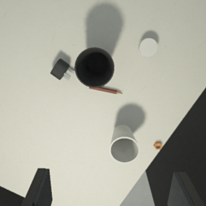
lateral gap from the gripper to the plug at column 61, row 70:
Left by 0.100 m
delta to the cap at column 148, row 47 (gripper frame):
Right by 0.102 m, up by 0.036 m, forward by 0.383 m
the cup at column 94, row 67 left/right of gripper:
Left
